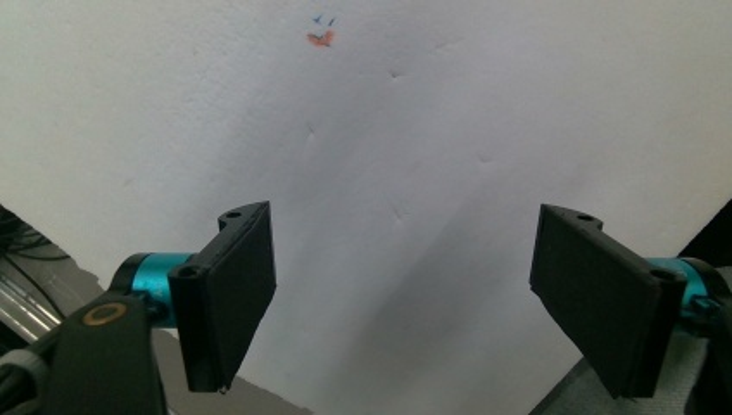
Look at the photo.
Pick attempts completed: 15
Question: Judge whether the small orange-and-blue scribble seen at (320, 33) lies more than 8 centimetres away from the camera.
Answer: Yes.

Question: Report the depth value at point (634, 31).
Answer: Roughly 12.1 centimetres.

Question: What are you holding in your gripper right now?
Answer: I'm not holding anything; my gripper is open and empty.

Question: What's the 3D distance the small orange-and-blue scribble seen at (320, 33) to point (655, 358)?
Answer: Roughly 13.2 centimetres.

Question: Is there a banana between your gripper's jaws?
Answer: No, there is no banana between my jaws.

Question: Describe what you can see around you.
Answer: I see a large, pale, mostly bare surface with a few small dents and a little orange and blue mark near the top. My two black gripper jaws with teal parts reach in from the left and right. Some dark cables and a shiny metal piece are visible at the left edge.

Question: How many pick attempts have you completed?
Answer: I have completed 15 pick attempts.

